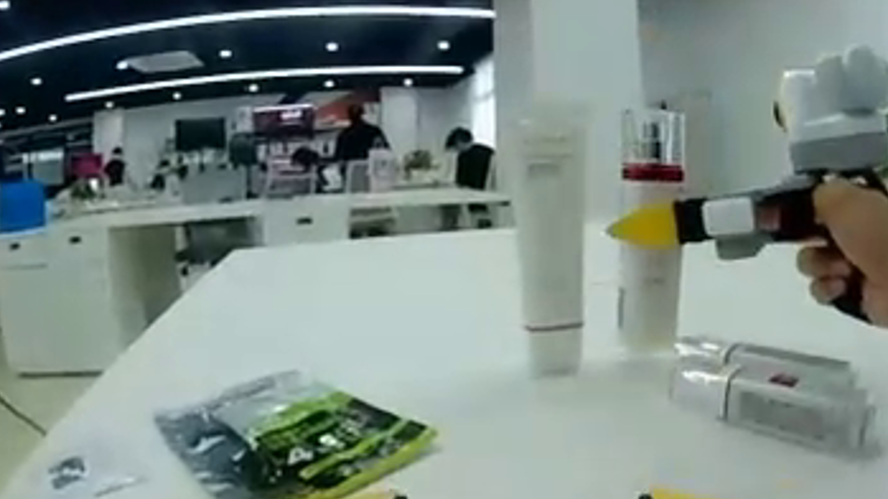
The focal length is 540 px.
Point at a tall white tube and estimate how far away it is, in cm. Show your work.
Location: (550, 138)
Edges: (517, 238), (581, 238)
Apparent size = 581 - 517 = 64 px
True size ≈ 4.2 cm
Depth = focal length × true size / apparent size = 540 × 4.2 / 64 = 35.4 cm
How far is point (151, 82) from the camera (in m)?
4.75
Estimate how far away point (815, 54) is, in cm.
249.9
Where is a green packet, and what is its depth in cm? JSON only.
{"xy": [278, 444], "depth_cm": 25.6}
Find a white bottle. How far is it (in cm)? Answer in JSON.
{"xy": [652, 131], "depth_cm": 34.5}
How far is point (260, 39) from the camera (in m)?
4.92
